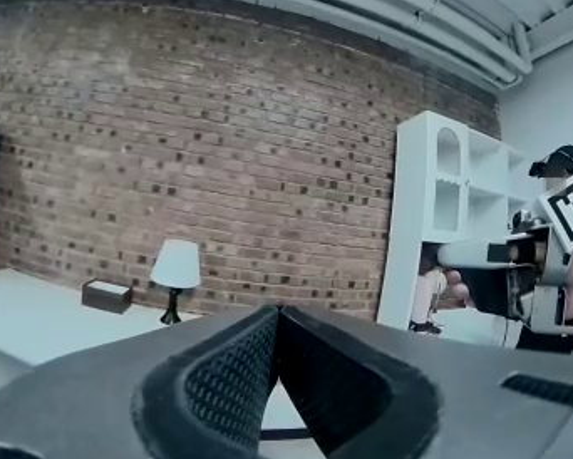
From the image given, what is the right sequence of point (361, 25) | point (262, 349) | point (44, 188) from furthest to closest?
point (361, 25) > point (44, 188) > point (262, 349)

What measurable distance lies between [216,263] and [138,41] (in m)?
1.293

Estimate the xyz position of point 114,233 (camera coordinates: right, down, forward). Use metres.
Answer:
(-0.827, 0.046, 1.092)

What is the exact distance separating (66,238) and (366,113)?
1.785 m

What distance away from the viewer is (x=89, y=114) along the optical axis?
1002mm

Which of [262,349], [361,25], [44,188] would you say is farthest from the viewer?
[361,25]

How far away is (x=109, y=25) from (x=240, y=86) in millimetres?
889

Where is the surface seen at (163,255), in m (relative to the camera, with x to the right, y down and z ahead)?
(-0.514, 0.121, 1.010)

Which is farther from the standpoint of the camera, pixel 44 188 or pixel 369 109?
pixel 369 109

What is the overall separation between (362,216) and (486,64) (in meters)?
1.482

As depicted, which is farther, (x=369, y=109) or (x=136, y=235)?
(x=369, y=109)

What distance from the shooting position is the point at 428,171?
43.82 inches

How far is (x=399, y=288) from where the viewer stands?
123.8 cm

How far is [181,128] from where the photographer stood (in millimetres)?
1128

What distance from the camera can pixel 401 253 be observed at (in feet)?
4.138

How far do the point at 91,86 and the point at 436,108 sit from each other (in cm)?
218.7

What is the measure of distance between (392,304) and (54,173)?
186.4 cm

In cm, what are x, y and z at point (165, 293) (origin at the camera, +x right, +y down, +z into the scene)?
(-58.5, 33.0, 117.2)

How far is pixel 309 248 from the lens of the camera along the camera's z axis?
1330 millimetres

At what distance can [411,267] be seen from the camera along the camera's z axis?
3.855ft

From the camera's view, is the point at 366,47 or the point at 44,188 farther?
the point at 366,47

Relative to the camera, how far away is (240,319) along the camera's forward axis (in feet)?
0.335

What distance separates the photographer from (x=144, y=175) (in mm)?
1105
